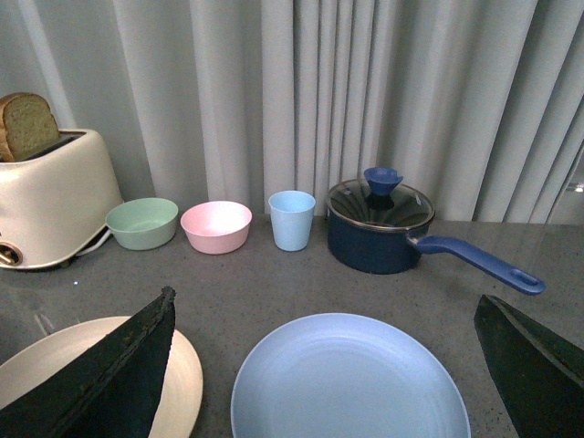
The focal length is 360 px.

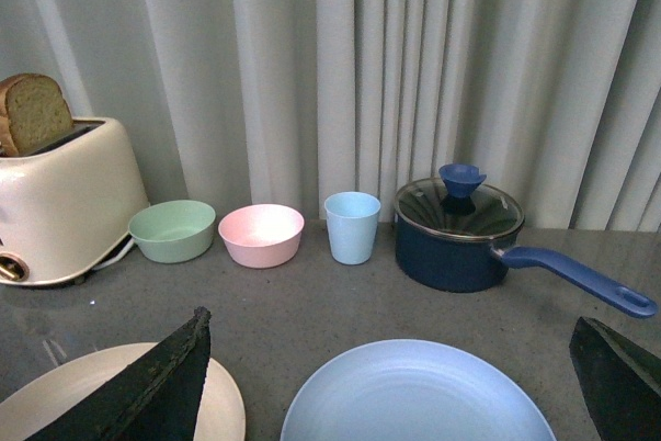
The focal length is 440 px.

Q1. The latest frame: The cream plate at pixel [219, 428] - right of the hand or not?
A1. No.

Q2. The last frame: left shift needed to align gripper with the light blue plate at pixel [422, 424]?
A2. No.

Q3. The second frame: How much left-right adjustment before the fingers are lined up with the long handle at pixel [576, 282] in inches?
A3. 8.7 inches to the right.

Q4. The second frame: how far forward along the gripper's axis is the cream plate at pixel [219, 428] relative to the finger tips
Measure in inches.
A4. 6.0 inches.

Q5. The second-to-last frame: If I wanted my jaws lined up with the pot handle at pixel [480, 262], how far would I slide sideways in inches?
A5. 8.7 inches to the right.

